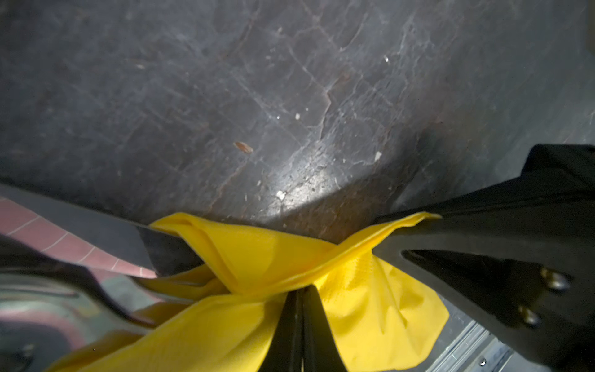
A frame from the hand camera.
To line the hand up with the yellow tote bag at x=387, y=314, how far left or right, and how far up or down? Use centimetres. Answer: Right by 4.8cm / down by 2.5cm.
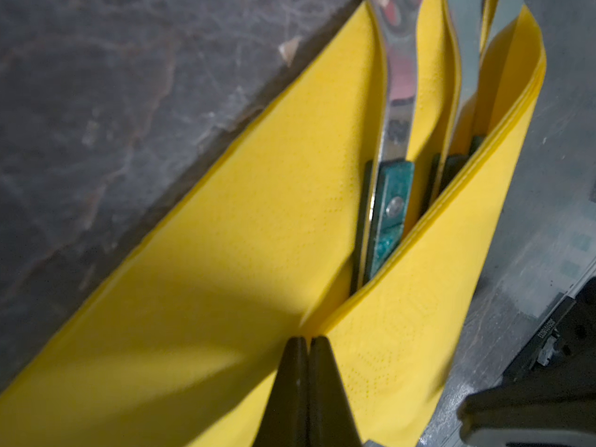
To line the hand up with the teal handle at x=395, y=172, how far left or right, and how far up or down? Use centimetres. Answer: Right by 2.5cm / up by 5.0cm.
